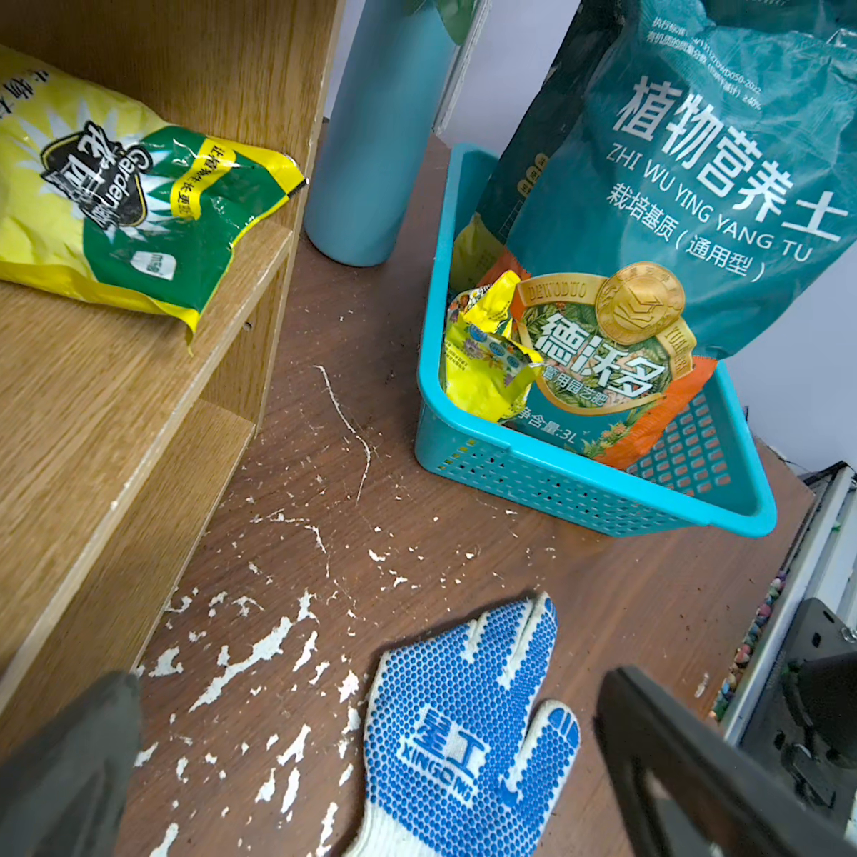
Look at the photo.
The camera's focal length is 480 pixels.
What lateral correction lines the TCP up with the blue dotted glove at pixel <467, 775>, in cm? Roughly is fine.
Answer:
That's 6 cm to the right.
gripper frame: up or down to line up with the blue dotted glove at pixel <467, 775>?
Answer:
You'd move down.
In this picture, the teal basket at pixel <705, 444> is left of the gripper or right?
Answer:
That's right.
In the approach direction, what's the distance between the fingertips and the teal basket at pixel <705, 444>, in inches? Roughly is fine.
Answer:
Roughly 11 in.
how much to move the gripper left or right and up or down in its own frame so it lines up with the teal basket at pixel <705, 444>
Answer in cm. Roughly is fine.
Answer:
Shift 28 cm to the right and 10 cm down.
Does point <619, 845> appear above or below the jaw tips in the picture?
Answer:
Point <619, 845> appears below the jaw tips in the picture.
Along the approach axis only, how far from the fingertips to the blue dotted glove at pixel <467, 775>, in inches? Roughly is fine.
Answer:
Roughly 4 in ahead of the tips.
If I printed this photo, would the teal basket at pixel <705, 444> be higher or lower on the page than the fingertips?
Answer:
In the photo, the teal basket at pixel <705, 444> appears higher than the fingertips.
